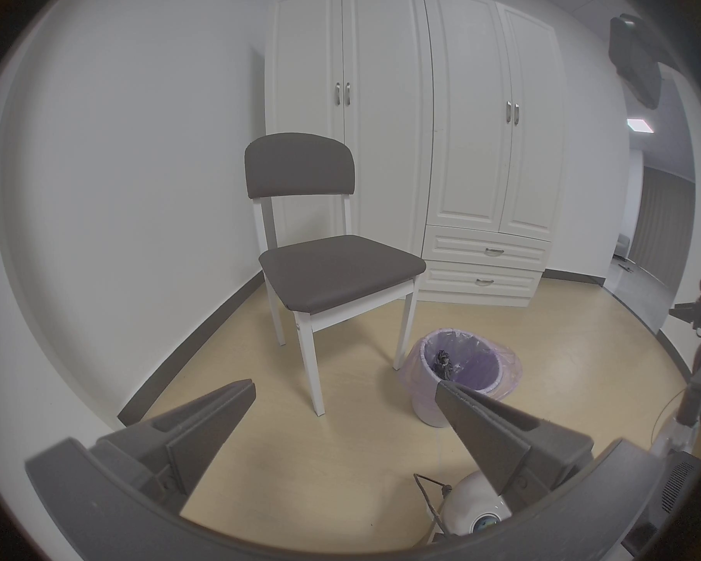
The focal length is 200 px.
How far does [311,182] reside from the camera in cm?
61.7

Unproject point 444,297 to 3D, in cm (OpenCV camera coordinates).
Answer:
(55.4, 10.0, 111.9)

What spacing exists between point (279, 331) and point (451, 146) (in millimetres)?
1112

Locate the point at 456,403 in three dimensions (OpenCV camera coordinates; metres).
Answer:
(0.045, 0.052, 0.070)

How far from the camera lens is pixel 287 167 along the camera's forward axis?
557mm

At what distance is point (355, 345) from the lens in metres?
0.835

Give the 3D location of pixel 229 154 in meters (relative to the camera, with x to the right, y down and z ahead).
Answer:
(-0.632, -0.676, 0.850)

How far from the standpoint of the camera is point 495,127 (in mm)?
663

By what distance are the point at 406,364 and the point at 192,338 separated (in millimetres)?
880

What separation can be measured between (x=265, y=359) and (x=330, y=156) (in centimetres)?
81.5

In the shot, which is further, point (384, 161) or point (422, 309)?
point (422, 309)

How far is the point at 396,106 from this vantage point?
703 millimetres

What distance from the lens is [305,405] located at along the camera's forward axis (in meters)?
0.579

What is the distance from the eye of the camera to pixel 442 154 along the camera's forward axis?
0.775 metres

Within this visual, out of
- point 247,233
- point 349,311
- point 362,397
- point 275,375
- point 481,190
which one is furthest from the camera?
point 247,233

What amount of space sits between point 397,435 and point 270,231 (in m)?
1.224

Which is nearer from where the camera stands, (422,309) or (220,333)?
(220,333)

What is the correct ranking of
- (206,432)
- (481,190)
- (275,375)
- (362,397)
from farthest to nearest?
(481,190)
(275,375)
(362,397)
(206,432)

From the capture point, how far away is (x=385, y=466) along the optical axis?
408 mm

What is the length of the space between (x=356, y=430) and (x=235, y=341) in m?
0.662

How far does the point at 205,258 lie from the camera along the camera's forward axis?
0.800 meters

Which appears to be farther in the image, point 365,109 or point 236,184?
point 236,184

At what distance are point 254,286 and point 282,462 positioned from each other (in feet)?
3.428
